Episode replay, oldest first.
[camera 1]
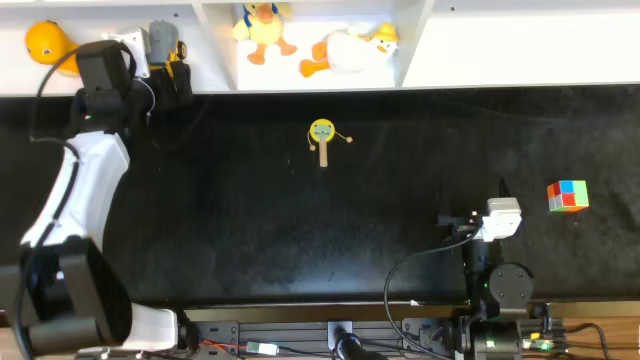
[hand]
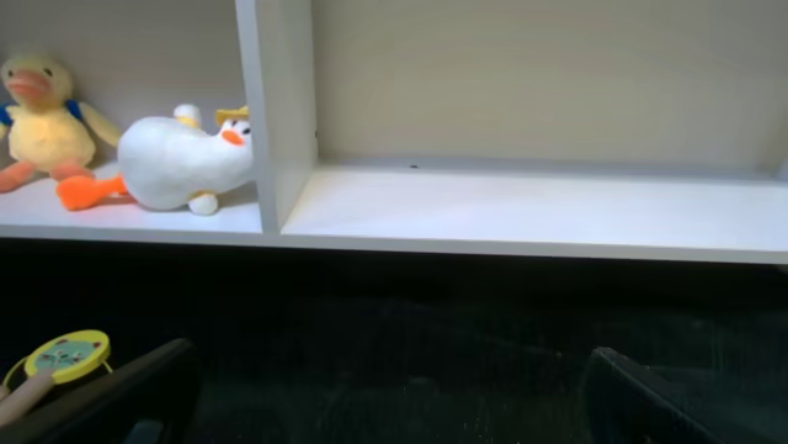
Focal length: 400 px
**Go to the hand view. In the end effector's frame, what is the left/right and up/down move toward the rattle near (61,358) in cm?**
left: 24.1, down: 14.6

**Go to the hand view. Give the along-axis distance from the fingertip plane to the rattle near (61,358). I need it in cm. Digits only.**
13.0

